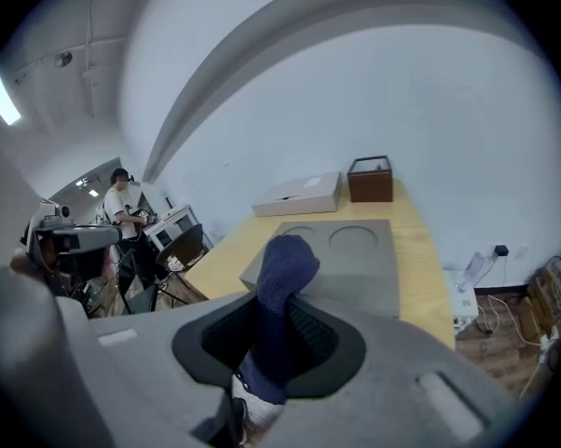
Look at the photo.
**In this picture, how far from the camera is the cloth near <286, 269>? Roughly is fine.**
99 mm

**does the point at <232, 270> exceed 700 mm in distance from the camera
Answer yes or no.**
no

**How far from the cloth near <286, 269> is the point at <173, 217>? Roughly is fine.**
1764 mm

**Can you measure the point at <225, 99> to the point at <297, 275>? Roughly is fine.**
904 mm

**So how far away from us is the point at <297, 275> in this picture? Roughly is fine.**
101 mm

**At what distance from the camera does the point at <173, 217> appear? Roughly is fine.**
1369 mm

